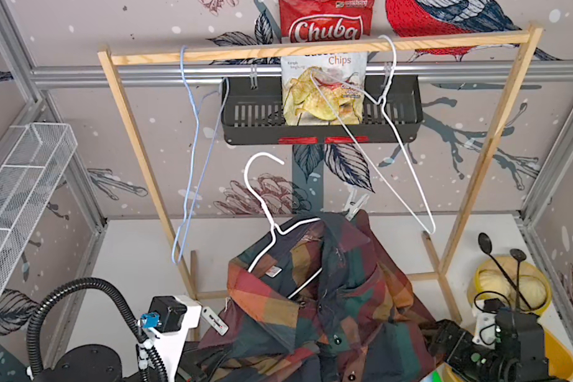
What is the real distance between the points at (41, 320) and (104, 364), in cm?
7.1
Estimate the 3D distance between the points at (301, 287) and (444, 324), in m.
0.282
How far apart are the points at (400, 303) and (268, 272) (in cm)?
34.1
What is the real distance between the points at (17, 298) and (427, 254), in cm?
94.3
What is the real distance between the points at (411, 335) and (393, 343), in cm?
3.6
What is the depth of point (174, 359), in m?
0.491
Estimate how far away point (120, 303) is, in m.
0.436
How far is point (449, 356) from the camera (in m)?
0.748
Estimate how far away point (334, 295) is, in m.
0.732
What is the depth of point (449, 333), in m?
0.769
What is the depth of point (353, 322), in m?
0.737
